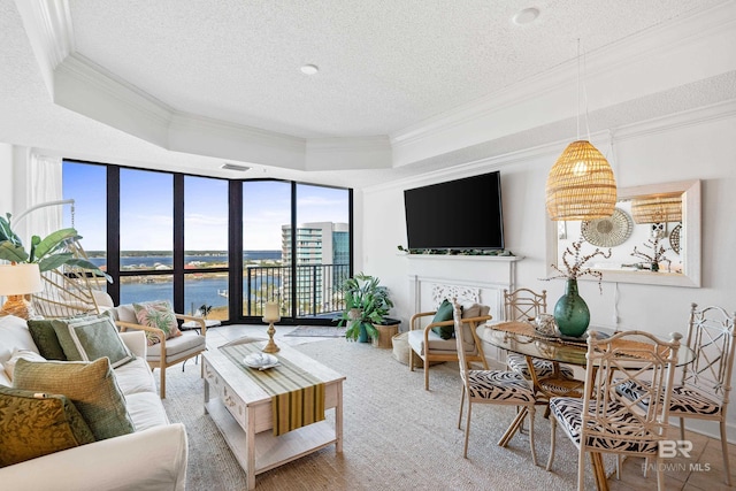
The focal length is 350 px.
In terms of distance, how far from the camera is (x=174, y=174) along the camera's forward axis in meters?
5.26

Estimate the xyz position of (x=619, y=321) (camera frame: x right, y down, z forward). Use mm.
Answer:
(2187, 661, 3070)

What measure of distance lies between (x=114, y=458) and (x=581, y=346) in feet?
7.95

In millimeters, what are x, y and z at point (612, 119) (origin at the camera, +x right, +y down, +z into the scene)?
(1977, -1023, 2854)

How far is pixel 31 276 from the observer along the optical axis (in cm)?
270

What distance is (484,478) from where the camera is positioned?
2076 mm

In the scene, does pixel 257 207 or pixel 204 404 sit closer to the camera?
pixel 204 404

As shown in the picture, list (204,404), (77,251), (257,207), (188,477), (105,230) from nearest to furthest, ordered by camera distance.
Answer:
1. (188,477)
2. (204,404)
3. (77,251)
4. (105,230)
5. (257,207)

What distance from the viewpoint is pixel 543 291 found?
3316 mm

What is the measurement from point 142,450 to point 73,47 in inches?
108

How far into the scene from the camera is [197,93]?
324cm

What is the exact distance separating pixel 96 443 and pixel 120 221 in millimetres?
4355

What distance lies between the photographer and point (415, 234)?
16.1 ft

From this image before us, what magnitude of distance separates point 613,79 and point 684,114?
0.65 m

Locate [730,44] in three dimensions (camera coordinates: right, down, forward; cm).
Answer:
(216, -120, 210)

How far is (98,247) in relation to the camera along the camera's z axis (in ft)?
15.3

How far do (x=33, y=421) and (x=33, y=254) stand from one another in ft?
9.41

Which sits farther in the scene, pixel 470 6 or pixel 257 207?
pixel 257 207

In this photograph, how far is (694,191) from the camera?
8.67 ft

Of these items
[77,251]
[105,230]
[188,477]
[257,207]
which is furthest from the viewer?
[257,207]

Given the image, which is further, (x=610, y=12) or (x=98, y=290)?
(x=98, y=290)

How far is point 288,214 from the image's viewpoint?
5.88 meters

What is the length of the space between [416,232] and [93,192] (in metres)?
4.33
